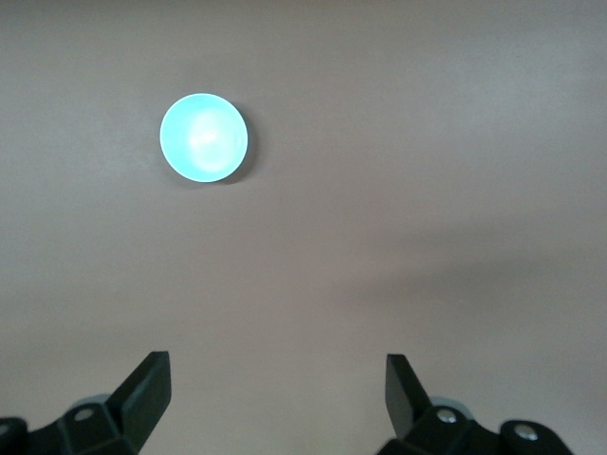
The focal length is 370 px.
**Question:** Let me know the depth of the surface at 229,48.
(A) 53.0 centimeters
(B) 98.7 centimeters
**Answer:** (A)

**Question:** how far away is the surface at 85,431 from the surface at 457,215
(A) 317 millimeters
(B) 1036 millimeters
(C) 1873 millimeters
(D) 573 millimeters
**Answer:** (D)

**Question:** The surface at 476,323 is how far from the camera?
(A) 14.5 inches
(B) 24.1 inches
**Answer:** (B)

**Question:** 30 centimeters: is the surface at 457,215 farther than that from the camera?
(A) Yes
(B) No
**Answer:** (A)

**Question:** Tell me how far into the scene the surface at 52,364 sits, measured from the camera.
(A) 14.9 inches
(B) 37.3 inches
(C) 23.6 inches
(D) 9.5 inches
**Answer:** (C)

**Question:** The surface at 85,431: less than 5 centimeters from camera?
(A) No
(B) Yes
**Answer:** (A)

